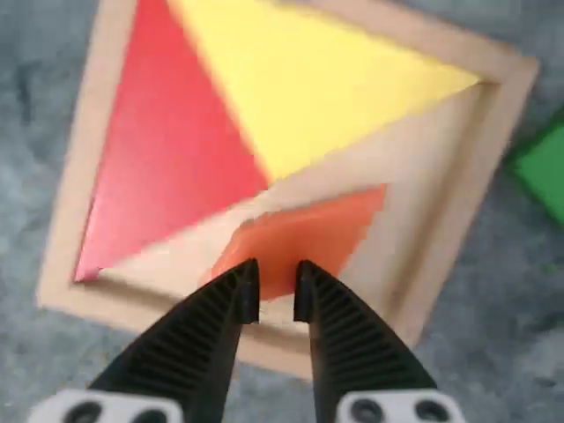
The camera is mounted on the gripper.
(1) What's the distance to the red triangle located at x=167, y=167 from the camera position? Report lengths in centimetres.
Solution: 12.4 cm
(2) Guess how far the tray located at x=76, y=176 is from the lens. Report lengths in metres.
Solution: 0.123 m
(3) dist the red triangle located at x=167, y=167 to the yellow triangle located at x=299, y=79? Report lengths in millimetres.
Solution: 48 mm
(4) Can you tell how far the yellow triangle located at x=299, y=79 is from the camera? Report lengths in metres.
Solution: 0.118 m
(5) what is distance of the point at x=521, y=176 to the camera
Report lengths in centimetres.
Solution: 12.4 cm
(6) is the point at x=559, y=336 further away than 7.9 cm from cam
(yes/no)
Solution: yes
